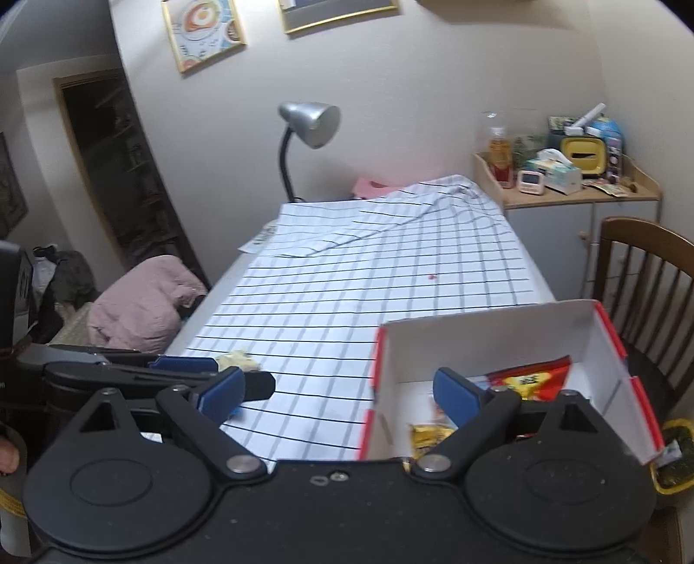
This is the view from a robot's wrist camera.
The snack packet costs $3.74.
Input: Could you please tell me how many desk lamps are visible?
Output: There is one desk lamp.
Input: What's the extra depth of the pink jacket at <142, 304> beyond the yellow packet at <429, 434>?
Output: by 72.6cm
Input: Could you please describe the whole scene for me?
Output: The photo shows a room with a table covered by a white checked cloth, seen from behind a black gripper with blue pads. An open white box with red edges holds some colourful packets. Around the table are a wooden chair, a cluttered cabinet and a pink garment or cloth, with framed pictures on the wall behind.
Input: Can you tell how far the box at <499, 342> is from the camera?
Output: 36.3cm.
Input: What's the depth of pixel <466, 540> in this frame?
Output: It's about 3.7cm away.
Input: Say how much deeper pixel <132, 208> sits than pixel <330, 385>.
Output: It's 246.4cm farther away.
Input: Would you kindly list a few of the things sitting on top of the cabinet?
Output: A bottle, a tissue box, a small white device
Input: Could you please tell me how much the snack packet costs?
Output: The snack packet costs $3.74.
